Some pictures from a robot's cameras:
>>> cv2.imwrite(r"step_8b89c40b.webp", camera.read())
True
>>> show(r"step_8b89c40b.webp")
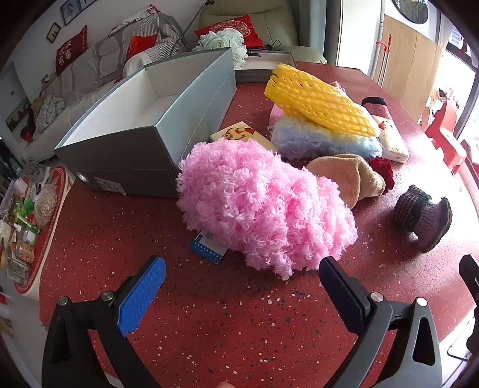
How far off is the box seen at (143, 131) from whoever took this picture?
About 4.7 in.

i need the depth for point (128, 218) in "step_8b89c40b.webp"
About 7.8 in.

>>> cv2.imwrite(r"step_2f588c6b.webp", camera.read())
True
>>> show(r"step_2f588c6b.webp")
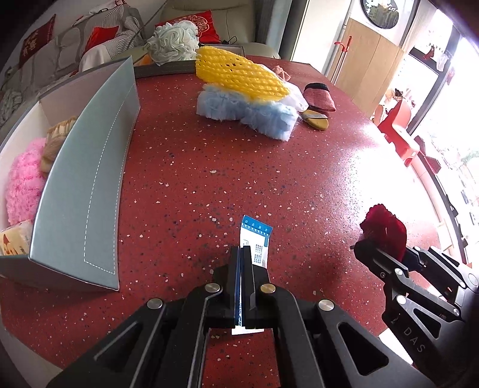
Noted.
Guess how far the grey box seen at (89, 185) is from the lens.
About 3.9 in.

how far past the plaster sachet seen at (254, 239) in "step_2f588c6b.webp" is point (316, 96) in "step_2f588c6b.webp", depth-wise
About 5.7 in.

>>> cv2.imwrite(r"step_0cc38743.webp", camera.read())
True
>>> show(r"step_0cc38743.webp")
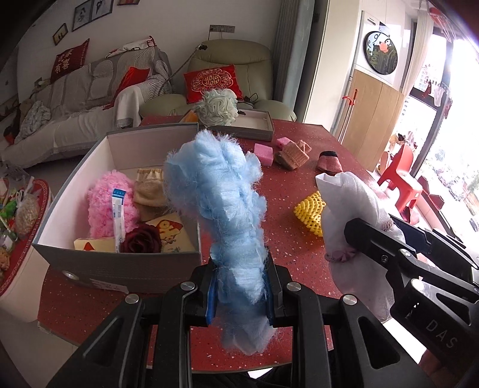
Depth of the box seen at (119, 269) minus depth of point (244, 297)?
About 2.5 in.

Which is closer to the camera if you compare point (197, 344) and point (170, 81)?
Point (197, 344).

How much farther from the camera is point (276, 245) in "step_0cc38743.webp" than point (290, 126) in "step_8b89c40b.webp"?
3.4 in.

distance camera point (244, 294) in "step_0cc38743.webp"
About 2.9 in.

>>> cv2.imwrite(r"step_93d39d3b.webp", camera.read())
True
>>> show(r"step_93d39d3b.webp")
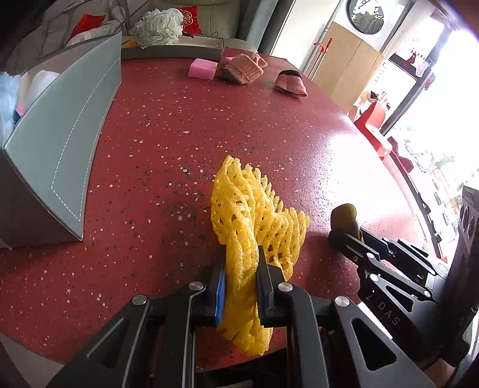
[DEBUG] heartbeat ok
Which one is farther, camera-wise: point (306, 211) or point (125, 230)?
Point (306, 211).

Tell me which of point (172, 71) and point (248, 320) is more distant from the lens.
Point (172, 71).

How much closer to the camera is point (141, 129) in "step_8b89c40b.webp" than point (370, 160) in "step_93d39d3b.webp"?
6.6 in.

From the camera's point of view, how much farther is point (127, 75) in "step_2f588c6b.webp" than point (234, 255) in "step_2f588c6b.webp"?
About 2.1 in.

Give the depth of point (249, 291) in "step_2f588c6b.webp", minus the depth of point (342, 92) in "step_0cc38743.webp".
-41.4 in.

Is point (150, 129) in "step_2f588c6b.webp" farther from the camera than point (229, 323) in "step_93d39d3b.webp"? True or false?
True.

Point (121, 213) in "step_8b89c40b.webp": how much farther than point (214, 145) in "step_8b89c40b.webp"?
About 2.4 in.

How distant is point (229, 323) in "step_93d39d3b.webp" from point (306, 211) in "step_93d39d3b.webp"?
About 4.9 in.

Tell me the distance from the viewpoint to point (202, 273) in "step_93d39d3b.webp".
About 3.6 in.

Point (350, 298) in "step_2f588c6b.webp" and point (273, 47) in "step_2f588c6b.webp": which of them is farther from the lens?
Point (273, 47) in "step_2f588c6b.webp".

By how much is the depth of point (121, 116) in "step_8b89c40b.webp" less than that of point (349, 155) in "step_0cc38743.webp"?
10.7 in.

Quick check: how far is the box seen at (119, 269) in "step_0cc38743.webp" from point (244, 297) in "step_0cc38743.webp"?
About 5.2 in.

